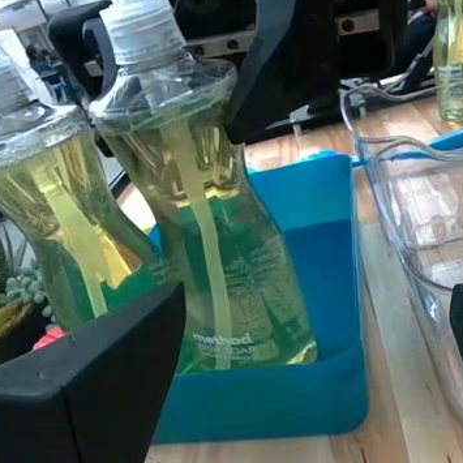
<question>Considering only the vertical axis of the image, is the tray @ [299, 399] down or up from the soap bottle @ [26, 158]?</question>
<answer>down</answer>
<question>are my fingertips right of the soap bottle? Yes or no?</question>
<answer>yes</answer>
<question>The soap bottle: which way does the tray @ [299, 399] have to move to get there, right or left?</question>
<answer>left</answer>
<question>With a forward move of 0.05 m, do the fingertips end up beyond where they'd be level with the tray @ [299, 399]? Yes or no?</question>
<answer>no</answer>
